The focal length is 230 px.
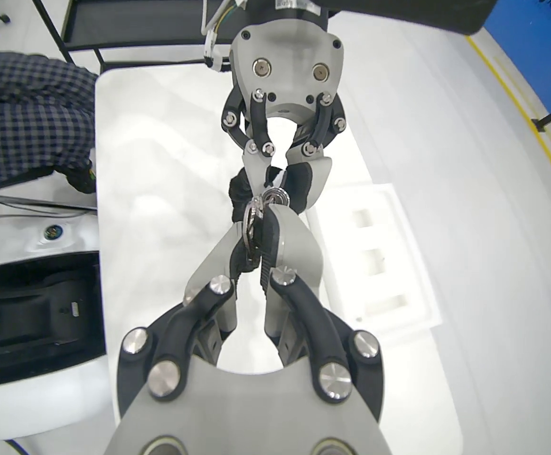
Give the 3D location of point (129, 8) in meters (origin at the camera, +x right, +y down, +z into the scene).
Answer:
(-0.606, -0.916, 0.816)

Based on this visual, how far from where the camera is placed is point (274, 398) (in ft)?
0.180

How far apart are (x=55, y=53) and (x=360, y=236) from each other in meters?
1.892

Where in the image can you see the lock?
(276,197)

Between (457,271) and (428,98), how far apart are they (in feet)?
4.085

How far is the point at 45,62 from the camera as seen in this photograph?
502mm

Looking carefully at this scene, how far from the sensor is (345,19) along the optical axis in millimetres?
1726

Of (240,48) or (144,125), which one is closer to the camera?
(240,48)

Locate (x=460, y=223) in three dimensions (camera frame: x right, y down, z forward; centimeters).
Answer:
(110.1, -2.2, 136.8)

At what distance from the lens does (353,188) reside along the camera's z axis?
49.5cm

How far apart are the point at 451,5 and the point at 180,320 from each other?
0.139 metres

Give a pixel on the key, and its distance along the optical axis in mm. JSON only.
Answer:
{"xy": [251, 225], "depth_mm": 119}

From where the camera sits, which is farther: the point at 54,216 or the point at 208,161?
the point at 54,216

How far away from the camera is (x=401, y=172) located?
1.386 m

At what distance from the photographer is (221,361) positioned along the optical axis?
0.382 m

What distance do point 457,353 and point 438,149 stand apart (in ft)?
3.995

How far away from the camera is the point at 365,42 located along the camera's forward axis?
5.530ft

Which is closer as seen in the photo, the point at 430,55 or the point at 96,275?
the point at 96,275

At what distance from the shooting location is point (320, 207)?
1.520ft
